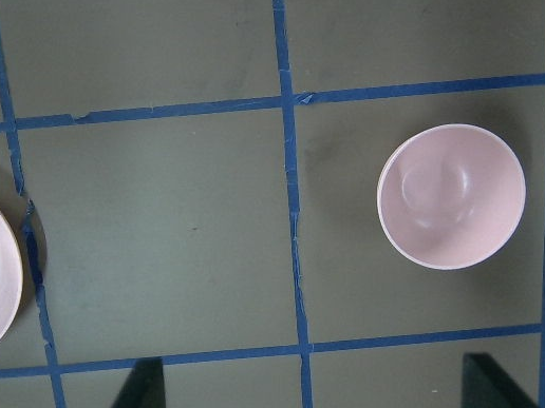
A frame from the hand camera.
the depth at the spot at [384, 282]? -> ~0.460 m
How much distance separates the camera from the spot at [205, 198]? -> ~0.438 m
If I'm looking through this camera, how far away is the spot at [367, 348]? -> ~0.474 m
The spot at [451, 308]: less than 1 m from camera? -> yes
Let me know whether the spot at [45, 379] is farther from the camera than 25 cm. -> yes
